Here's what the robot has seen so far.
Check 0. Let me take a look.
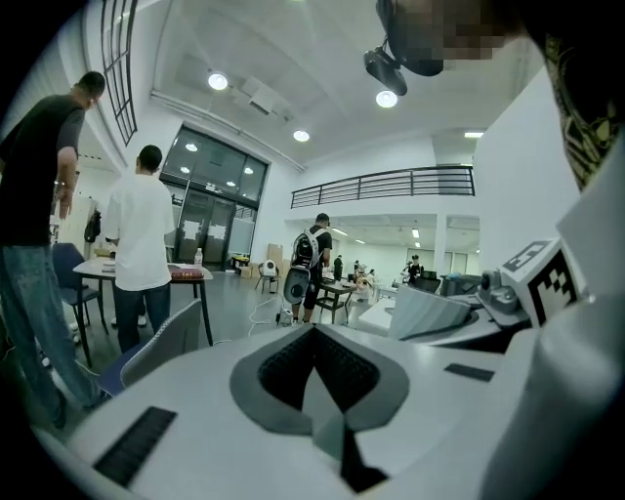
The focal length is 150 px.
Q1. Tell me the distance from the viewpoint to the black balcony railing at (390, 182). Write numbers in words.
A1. three hundred fifty-eight centimetres

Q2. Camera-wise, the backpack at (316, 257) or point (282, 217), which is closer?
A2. the backpack at (316, 257)

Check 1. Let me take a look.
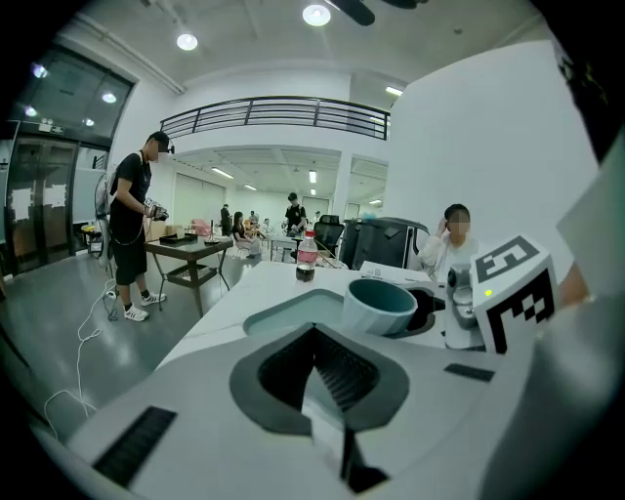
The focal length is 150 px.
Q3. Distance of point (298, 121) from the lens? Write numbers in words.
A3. two hundred forty-nine centimetres

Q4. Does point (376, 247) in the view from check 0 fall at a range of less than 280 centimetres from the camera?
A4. no

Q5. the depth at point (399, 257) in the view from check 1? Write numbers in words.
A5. one hundred twenty-five centimetres

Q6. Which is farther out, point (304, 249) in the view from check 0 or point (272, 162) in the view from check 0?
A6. point (272, 162) in the view from check 0

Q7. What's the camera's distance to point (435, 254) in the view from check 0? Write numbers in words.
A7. two hundred sixty-six centimetres

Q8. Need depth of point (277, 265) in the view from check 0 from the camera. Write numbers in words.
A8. five hundred ninety-one centimetres

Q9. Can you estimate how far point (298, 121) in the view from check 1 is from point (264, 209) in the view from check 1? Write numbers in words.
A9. three hundred fifty-three centimetres

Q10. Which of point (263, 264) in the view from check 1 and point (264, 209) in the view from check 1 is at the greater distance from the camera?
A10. point (264, 209) in the view from check 1

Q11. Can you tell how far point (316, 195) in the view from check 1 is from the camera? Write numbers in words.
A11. five hundred forty-six centimetres

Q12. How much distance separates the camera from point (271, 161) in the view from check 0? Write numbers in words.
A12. five hundred thirty-seven centimetres

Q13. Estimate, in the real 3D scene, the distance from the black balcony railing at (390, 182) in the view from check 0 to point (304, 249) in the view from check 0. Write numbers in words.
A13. three hundred thirty-nine centimetres

